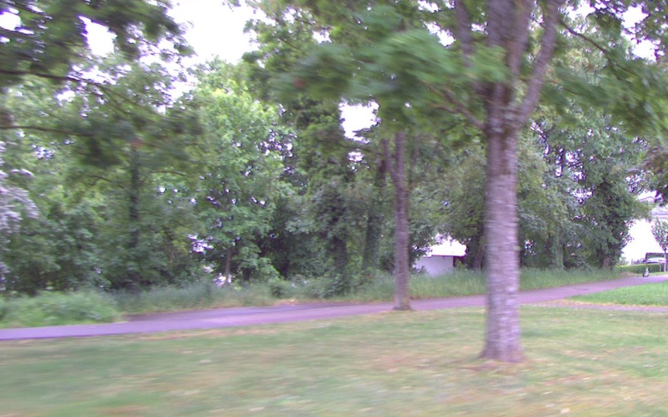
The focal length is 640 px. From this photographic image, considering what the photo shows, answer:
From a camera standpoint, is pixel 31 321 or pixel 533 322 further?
pixel 31 321

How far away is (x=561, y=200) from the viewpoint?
29.6 metres

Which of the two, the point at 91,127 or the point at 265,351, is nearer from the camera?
the point at 265,351

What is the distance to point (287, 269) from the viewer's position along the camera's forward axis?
40.5 meters

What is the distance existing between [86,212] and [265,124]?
949cm

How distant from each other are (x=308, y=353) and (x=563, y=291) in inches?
808

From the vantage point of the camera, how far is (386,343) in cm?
842

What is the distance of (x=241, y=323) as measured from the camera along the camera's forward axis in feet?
43.7

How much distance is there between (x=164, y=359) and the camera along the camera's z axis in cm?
689

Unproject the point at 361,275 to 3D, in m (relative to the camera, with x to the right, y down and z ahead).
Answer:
(0.99, 2.29, 22.19)

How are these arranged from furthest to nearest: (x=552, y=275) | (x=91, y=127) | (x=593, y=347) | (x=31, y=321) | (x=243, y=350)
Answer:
(x=552, y=275), (x=31, y=321), (x=91, y=127), (x=593, y=347), (x=243, y=350)

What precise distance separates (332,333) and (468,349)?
2.95 m

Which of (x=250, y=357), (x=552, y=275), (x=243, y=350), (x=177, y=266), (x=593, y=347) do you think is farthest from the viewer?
(x=177, y=266)

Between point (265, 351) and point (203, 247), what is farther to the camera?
point (203, 247)

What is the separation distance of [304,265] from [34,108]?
1878 cm

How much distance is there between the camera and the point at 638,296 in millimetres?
20616

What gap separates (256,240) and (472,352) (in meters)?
32.3

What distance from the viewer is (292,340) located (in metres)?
9.02

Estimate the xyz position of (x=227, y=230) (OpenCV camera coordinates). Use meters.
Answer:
(-5.32, 1.11, 32.68)

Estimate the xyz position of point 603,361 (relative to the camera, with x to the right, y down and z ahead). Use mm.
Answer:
(3149, 1716, 7132)

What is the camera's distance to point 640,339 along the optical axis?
9342 mm

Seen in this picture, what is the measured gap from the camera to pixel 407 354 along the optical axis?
24.0 ft

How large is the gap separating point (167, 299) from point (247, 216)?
12.4 metres
